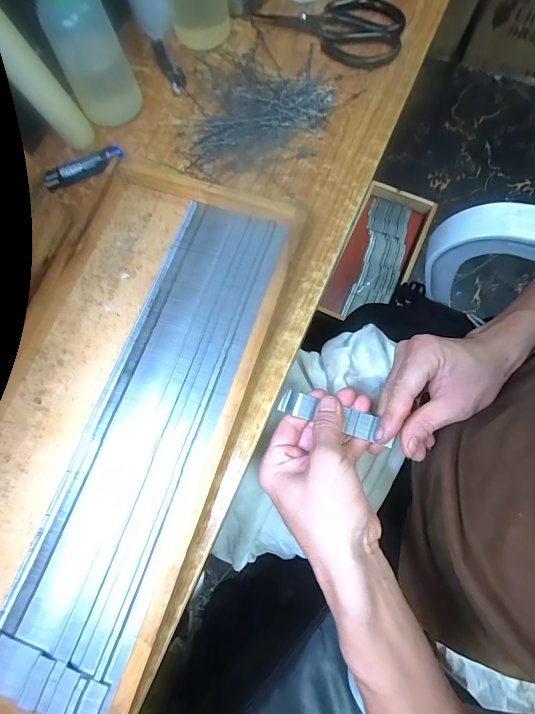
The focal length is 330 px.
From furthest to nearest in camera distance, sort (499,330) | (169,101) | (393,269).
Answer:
1. (393,269)
2. (169,101)
3. (499,330)

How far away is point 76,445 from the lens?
266 mm

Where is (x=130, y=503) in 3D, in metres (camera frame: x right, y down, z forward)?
(-0.107, 0.114, 0.254)

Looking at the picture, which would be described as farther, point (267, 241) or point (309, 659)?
point (309, 659)

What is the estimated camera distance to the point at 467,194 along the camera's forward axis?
119.9cm

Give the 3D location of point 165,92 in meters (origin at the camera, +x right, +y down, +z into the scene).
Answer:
(-0.116, -0.302, 0.373)

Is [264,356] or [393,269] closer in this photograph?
[264,356]

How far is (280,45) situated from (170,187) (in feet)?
0.804

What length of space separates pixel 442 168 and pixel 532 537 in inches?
56.22

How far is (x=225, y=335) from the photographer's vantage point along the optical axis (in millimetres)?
285

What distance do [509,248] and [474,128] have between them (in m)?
1.284

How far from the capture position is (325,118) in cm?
35.2

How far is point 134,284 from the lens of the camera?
0.304 m

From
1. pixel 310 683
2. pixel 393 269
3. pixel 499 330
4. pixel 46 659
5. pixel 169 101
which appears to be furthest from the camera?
pixel 393 269

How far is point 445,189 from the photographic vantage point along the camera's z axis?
1218mm

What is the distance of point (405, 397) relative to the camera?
0.265 meters

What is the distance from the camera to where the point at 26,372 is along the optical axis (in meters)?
0.280

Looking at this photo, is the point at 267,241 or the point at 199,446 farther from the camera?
the point at 267,241

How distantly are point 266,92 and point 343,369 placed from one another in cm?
31.5

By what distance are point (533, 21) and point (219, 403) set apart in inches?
77.30

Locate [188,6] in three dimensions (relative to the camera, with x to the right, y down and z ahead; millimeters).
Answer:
(-90, -397, 369)

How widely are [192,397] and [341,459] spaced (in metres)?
0.129

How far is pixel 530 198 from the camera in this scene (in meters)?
1.188
